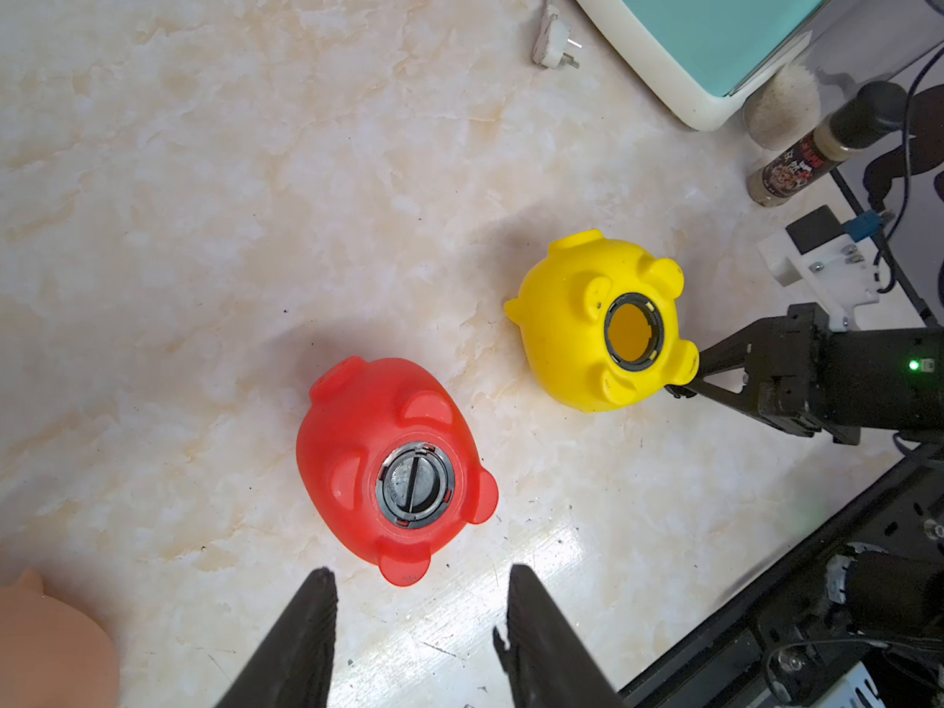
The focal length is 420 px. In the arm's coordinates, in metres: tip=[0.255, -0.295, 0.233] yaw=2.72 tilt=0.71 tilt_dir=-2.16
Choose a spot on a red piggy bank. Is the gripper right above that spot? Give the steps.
Red piggy bank: pixel (397, 479)
Where the gripper would land: (379, 519)
Offset right in the picture: about 0.009 m
Offset up in the picture: about 0.018 m
Picture right, in the arm's axes = (cos(yaw), sin(yaw)) = (cos(2.72), sin(2.72)) = (-0.912, 0.409)
Picture up, in the arm's axes = (-sin(yaw), cos(yaw)) = (-0.409, -0.912)
Move = offset right * picture right + offset up * picture up = 0.009 * (-0.912, 0.409) + 0.018 * (-0.409, -0.912) = (-0.016, -0.013) m
Goal = tip + move = (0.255, -0.295) + (-0.016, -0.013) = (0.239, -0.308) m
Length of the move = sqrt((-0.016)^2 + (-0.013)^2) = 0.021 m
Lined up (within 0.02 m)? 0.021 >= 0.02, so no
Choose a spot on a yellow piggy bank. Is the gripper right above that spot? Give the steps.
Yellow piggy bank: pixel (592, 312)
Where the gripper would land: (379, 519)
Offset right in the picture: about 0.123 m
Offset up in the picture: about 0.109 m
Picture right, in the arm's axes = (cos(yaw), sin(yaw)) = (cos(2.72), sin(2.72)) = (-0.912, 0.409)
Picture up, in the arm's axes = (-sin(yaw), cos(yaw)) = (-0.409, -0.912)
Move = offset right * picture right + offset up * picture up = 0.123 * (-0.912, 0.409) + 0.109 * (-0.409, -0.912) = (-0.157, -0.049) m
Goal = tip + move = (0.255, -0.295) + (-0.157, -0.049) = (0.098, -0.344) m
Length of the move = sqrt((-0.157)^2 + (-0.049)^2) = 0.164 m
Lined up (within 0.02 m)? 0.164 >= 0.02, so no
